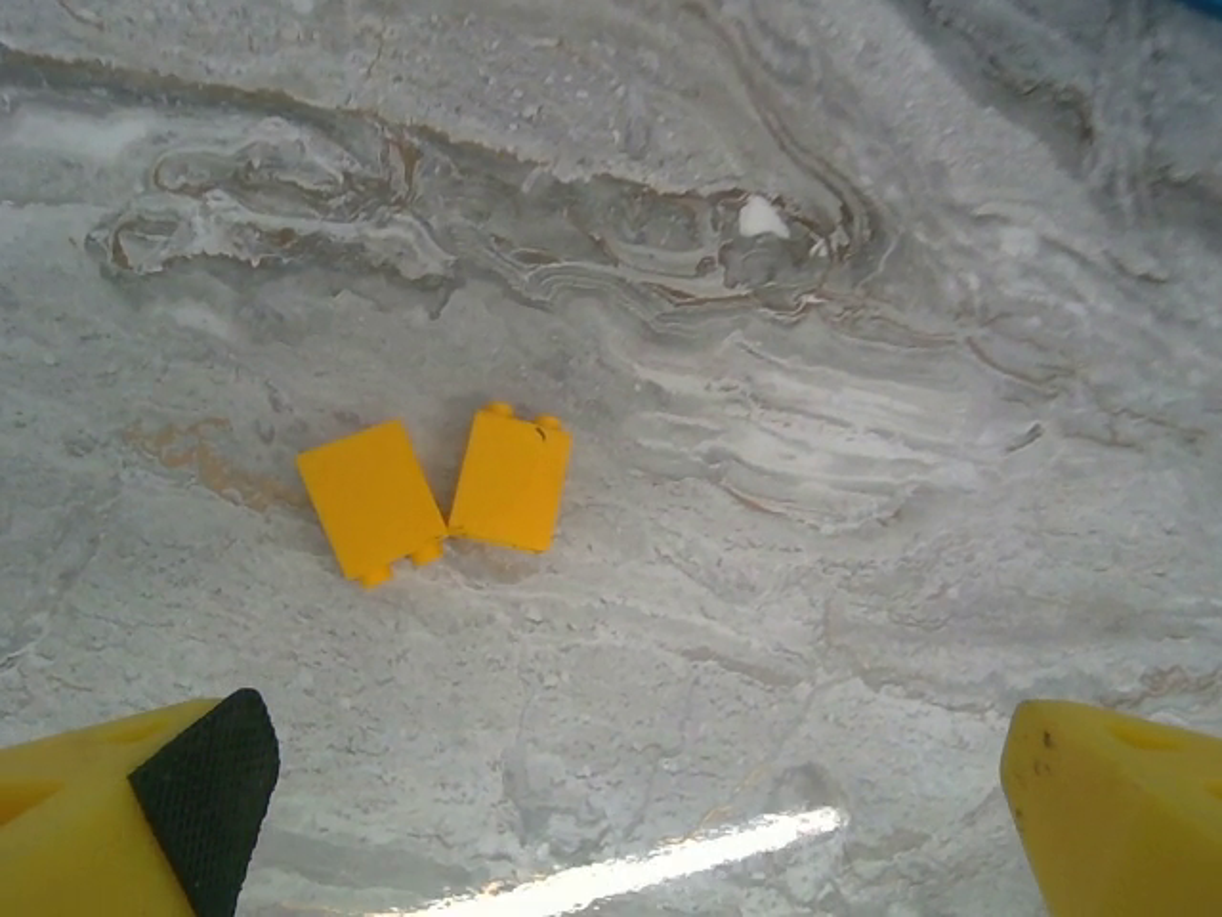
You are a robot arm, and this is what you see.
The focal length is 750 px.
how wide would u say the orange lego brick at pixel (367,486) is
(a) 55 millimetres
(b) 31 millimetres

(b) 31 millimetres

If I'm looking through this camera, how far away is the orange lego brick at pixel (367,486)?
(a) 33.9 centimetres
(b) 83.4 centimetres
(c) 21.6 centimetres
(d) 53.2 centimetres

(c) 21.6 centimetres

